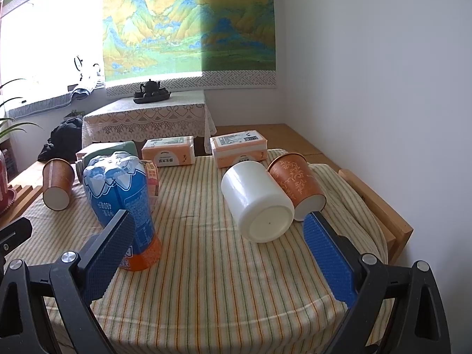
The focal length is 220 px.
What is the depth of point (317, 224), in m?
0.09
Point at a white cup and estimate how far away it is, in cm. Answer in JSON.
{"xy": [262, 211], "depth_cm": 23.0}
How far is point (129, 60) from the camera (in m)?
1.63
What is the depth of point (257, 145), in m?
0.45
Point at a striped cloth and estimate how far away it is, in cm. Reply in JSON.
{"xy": [220, 298], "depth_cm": 18.2}
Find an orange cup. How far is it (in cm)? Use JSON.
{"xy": [58, 174], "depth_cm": 31.3}
